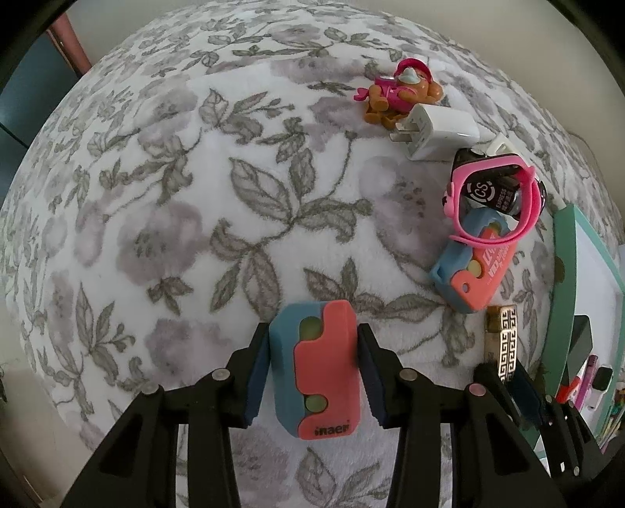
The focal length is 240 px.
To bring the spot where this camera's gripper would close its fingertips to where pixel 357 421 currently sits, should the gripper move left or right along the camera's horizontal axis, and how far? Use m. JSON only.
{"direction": "right", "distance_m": 0.022}

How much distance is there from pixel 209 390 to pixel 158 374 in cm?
8.3

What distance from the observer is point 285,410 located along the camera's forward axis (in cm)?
9.8

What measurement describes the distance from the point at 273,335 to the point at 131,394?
0.119 meters

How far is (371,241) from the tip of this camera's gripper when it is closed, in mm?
61

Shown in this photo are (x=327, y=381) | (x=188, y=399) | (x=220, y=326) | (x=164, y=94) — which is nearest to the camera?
(x=188, y=399)

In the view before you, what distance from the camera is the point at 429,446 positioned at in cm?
4.4

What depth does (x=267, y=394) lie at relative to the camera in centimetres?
11.8

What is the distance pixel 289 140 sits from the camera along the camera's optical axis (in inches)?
5.74

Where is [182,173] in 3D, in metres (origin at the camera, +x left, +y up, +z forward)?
(0.090, 0.066, 0.140)

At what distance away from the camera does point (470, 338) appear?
125 mm

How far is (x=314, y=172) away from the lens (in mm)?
142

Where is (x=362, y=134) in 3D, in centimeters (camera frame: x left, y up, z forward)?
(-3.6, 9.5, 14.8)

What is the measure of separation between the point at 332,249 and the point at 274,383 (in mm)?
77

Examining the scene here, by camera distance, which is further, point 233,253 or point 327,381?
point 233,253

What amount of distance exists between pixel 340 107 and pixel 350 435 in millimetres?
224

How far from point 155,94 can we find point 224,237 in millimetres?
200

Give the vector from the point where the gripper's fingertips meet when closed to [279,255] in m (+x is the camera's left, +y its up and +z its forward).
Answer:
(0.017, 0.042, 0.001)

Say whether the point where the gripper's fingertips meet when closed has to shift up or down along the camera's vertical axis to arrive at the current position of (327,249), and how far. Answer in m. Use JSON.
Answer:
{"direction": "up", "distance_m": 0.045}

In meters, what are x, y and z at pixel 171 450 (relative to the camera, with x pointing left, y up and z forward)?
(0.045, -0.059, 0.051)

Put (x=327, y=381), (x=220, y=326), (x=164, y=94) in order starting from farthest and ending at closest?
(x=164, y=94), (x=220, y=326), (x=327, y=381)

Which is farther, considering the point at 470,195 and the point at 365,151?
the point at 365,151

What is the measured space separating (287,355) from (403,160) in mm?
142

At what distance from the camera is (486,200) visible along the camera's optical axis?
0.118 meters

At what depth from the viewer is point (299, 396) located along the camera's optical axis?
0.098m

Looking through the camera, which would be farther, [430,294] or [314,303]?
[430,294]

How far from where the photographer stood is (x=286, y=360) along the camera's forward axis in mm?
102
